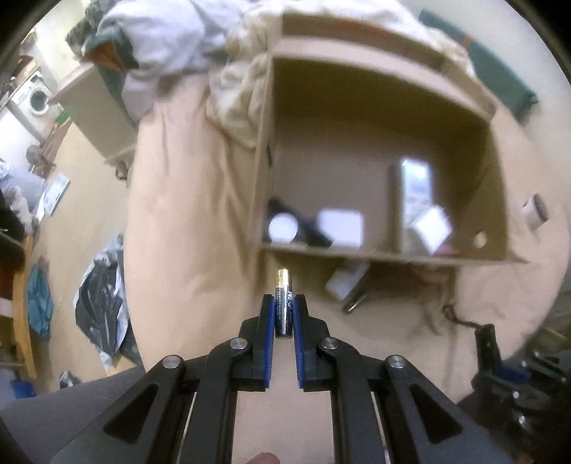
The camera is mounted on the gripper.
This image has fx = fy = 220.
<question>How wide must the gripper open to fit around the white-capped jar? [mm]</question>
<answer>27</answer>
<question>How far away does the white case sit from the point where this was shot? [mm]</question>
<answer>228</answer>
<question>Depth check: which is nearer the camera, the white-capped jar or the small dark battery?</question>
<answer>small dark battery</answer>
